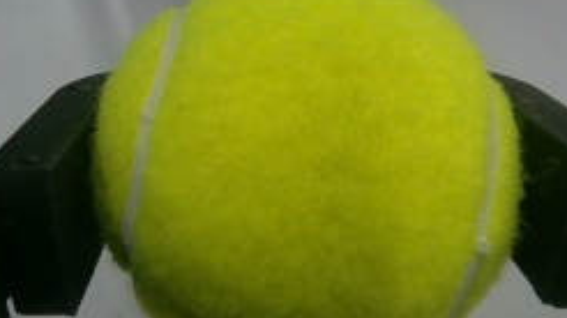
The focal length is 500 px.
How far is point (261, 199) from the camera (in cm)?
6.2
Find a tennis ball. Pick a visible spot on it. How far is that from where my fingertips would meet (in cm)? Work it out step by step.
Where the fingertips would meet: pixel (294, 144), depth ≈ 11.2 cm
Tennis ball: pixel (307, 167), depth ≈ 6.2 cm
Ahead = object depth − fingertip depth = 6.2 − 11.2 = -5.0 cm
Right of the fingertips ≈ -0.2 cm
Down from the fingertips ≈ 0.0 cm
Total distance = √(ahead² + right² + down²) = √((-5.0)² + (-0.2)² + 0.0²) = 5.0 cm
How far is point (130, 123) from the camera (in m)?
0.070
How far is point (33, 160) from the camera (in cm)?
7.2
